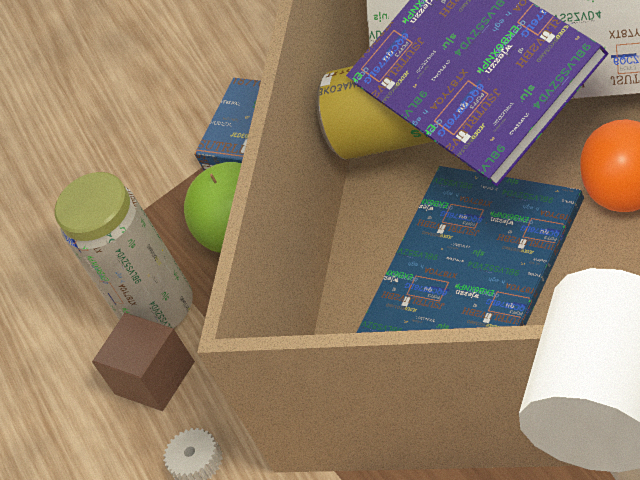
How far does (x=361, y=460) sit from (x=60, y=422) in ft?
0.930

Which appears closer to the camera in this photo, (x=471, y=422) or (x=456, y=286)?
(x=471, y=422)

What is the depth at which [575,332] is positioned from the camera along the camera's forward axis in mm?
1337

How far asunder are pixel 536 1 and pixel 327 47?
7.22 inches

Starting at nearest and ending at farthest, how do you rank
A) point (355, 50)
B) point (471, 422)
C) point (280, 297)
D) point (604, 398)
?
point (604, 398) < point (471, 422) < point (280, 297) < point (355, 50)

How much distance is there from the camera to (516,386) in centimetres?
171.1

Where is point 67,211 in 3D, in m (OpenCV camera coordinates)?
(-0.201, -0.023, 1.900)

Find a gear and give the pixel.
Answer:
(193, 455)

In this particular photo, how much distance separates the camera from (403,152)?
2.026 m

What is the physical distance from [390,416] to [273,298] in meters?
0.151

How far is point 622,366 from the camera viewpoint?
1.321 metres

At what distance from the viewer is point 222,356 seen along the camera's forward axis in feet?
5.724

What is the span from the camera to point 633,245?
188.9cm

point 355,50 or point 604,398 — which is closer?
point 604,398

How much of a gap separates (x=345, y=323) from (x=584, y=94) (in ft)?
0.878

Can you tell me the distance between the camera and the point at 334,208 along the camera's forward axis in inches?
78.72

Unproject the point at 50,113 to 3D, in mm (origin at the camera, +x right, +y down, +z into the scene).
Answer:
(-248, -116, 2198)

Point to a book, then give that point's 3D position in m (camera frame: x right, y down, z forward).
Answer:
(478, 75), at (0.122, -0.127, 1.843)

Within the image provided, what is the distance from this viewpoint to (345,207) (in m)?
2.010
